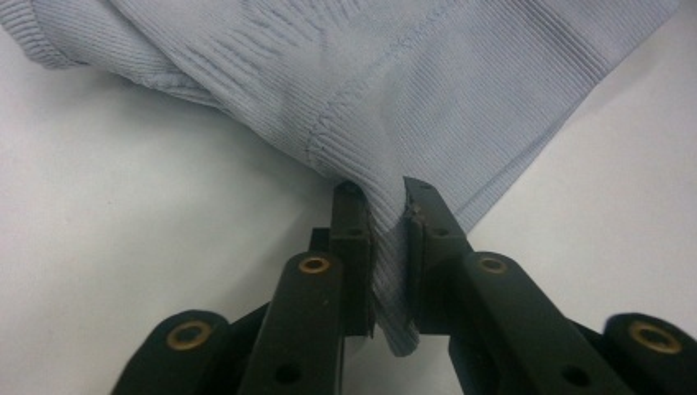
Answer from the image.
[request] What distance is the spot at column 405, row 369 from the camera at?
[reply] About 120 mm
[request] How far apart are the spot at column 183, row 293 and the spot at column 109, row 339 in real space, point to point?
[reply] About 26 mm
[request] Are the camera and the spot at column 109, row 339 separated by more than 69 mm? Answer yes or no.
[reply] Yes
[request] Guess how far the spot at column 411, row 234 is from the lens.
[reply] About 89 mm
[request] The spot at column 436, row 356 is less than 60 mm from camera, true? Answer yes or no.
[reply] No
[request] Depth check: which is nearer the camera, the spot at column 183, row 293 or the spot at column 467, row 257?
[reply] The spot at column 467, row 257
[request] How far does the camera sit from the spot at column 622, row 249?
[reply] About 141 mm
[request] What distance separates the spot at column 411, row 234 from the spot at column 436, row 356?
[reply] About 57 mm
